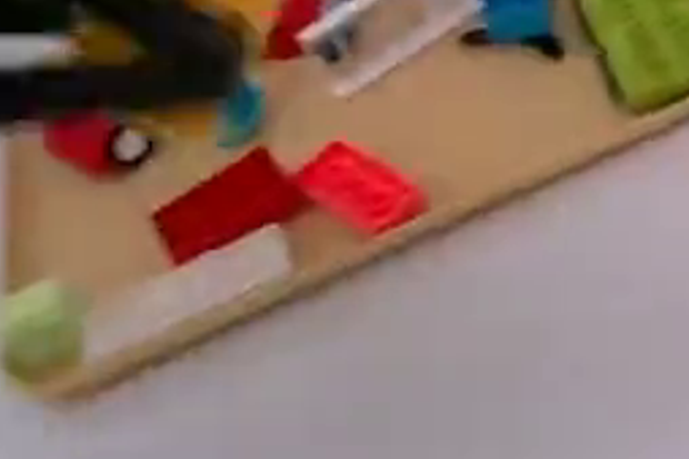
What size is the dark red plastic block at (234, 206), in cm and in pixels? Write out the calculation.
Actual span ≈ 6.4 cm
Edges: (167, 249), (287, 174)
Apparent span = √((287 - 167)² + (249 - 174)²) = 142 px
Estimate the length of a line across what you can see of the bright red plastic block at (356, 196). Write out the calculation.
Actual span ≈ 3.6 cm
Edges: (340, 221), (382, 157)
Apparent span = √((382 - 340)² + (221 - 157)²) = 77 px
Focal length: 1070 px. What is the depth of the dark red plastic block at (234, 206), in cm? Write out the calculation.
Depth = focal length · actual span / apparent span = 1070 · 6.4 / 142 = 48.2 cm
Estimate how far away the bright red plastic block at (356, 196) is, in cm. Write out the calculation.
Depth = focal length · actual span / apparent span = 1070 · 3.6 / 77 = 50.0 cm
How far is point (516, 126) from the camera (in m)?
0.508
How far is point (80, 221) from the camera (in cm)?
54.1
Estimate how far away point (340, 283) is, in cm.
47.0
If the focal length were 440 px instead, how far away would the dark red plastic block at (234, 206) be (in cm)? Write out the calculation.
Depth = focal length · actual span / apparent span = 440 · 6.4 / 142 = 19.8 cm
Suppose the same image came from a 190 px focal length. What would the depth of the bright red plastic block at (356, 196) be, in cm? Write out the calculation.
Depth = focal length · actual span / apparent span = 190 · 3.6 / 77 = 8.9 cm
